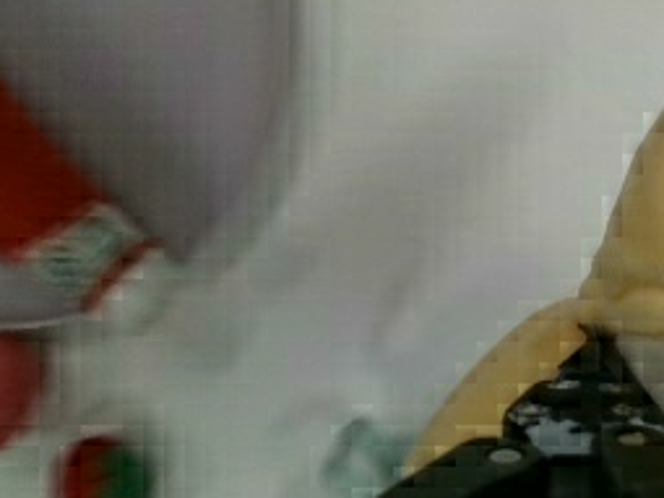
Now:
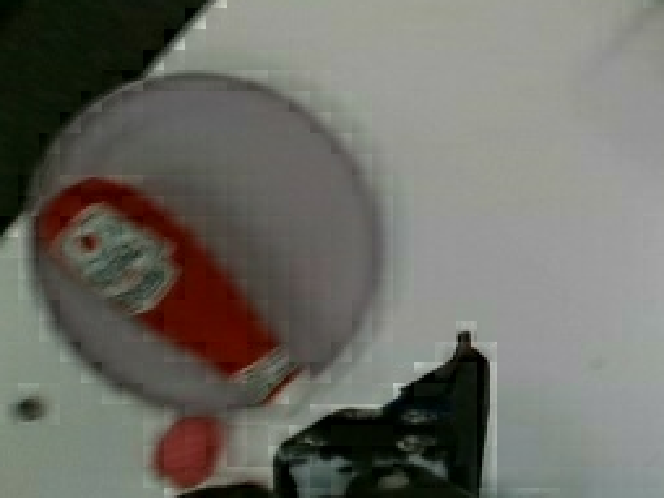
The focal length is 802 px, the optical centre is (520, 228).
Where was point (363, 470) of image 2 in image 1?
on the gripper
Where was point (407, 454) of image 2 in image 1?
on the gripper
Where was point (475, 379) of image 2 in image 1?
on the gripper
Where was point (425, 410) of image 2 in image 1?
on the gripper
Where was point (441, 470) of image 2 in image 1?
on the gripper
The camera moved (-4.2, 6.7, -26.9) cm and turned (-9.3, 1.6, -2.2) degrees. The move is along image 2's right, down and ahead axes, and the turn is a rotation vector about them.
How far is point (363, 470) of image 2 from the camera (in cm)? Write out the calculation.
Match in image 1: it moves with the camera, so can't triangulate
Depth by eye ~ 10.5 cm
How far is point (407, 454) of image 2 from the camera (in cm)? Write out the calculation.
Match in image 1: it moves with the camera, so can't triangulate
Depth by eye ~ 11.0 cm
